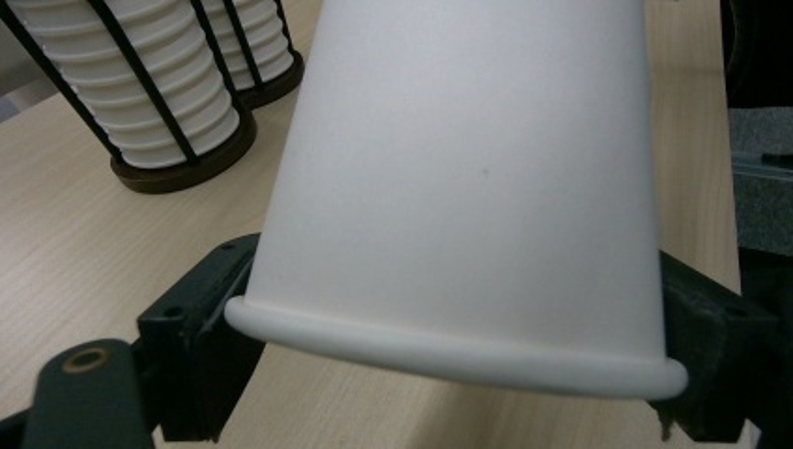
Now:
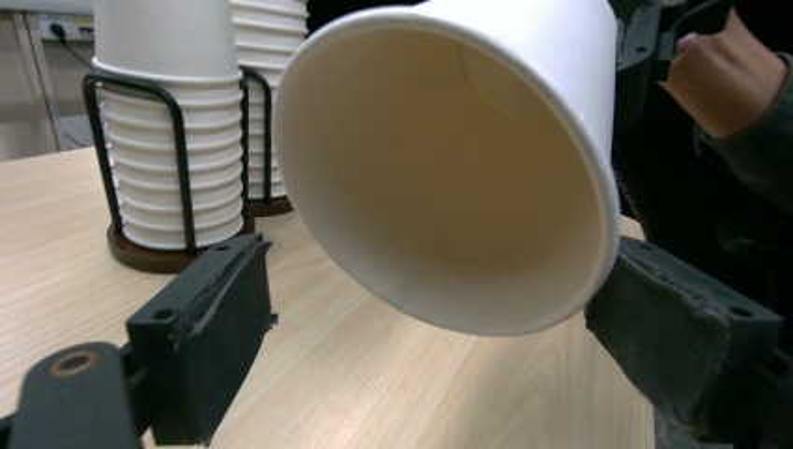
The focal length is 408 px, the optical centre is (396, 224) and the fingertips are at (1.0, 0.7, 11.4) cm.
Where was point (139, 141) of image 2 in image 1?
[81, 52]
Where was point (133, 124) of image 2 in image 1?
[63, 33]
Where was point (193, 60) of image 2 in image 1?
out of view
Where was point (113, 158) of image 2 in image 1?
[70, 82]
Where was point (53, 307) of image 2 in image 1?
[86, 247]
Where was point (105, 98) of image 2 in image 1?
[23, 11]
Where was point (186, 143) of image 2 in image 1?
[130, 40]
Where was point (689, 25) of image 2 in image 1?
out of view
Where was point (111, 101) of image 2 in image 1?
[30, 13]
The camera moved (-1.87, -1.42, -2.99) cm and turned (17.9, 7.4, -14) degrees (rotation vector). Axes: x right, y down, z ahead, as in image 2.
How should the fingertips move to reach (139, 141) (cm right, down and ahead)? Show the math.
Match in image 1: (81, 52)
Lens distortion: small
Corrected for the turn = (81, 52) rotated by (-17.9, -7.4, 14) degrees = (67, 103)
Disparity in x = 67 - 139 = -72 px
Pixels from centre = 67 - 396 = -329 px
Depth = (focal length · move right - pixels from centre · move ahead) / disparity = (408 · (-1.87) - (-329) · (-2.99)) / (-72) = (-762.96 - 983.71) / (-72) = -1746.67 / (-72) = 24.3 cm
Right of the camera ≈ -15.5 cm
Down from the camera ≈ -5.0 cm
From the fingertips = (right, down, depth) - fingertips = (-15.5, -5.0, 24.3) - (1.0, 0.7, 11.4) = (-16.5, -5.7, 12.9) cm
Between the fingers? no
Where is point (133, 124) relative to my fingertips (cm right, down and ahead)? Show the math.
Match in image 1: (63, 33)
Lens distortion: small
Corrected for the turn = (63, 33) rotated by (-17.9, -7.4, 14) degrees = (58, 83)
Disparity in x = 58 - 133 = -75 px
Pixels from centre = 58 - 396 = -338 px
Depth = (focal length · move right - pixels from centre · move ahead) / disparity = (408 · (-1.87) - (-338) · (-2.99)) / (-75) = (-762.96 - 1010.62) / (-75) = -1773.58 / (-75) = 23.6 cm
Right of the camera ≈ -15.4 cm
Down from the camera ≈ -5.9 cm
From the fingertips = (right, down, depth) - fingertips = (-15.4, -5.9, 23.6) - (1.0, 0.7, 11.4) = (-16.4, -6.6, 12.2) cm
Between the fingers? no
